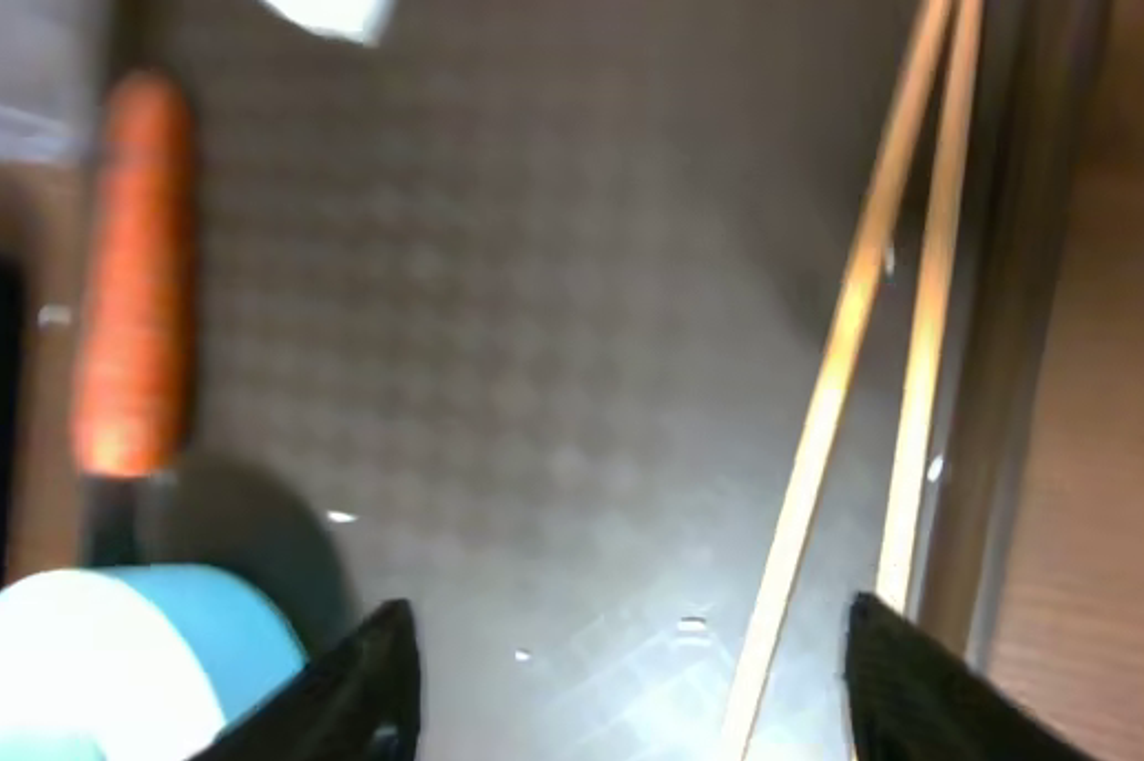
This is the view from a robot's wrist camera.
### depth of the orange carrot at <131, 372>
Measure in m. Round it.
0.23 meters

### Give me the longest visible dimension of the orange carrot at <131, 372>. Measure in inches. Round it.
5 inches

